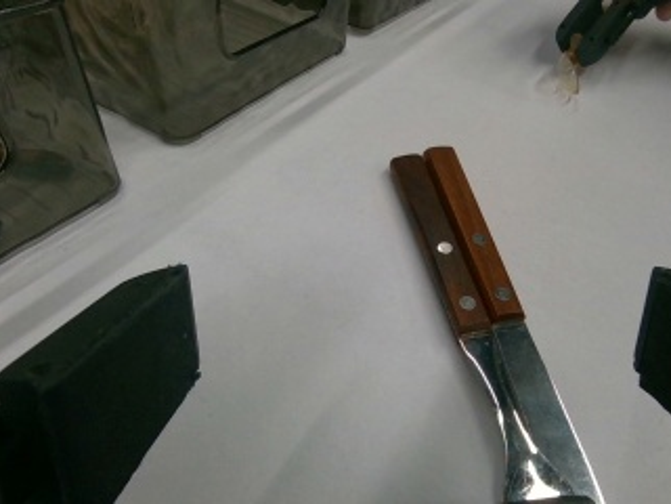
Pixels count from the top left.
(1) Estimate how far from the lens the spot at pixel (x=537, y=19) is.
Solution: Maybe 14.8 inches.
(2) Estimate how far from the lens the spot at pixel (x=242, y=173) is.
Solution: Maybe 8.5 inches.
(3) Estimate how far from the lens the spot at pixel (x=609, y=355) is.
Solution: Maybe 6.4 inches.
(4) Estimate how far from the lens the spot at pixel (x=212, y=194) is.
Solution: Maybe 8.0 inches.
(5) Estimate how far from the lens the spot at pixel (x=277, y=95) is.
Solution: Maybe 10.3 inches.
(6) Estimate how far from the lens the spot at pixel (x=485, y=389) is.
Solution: Maybe 5.7 inches.
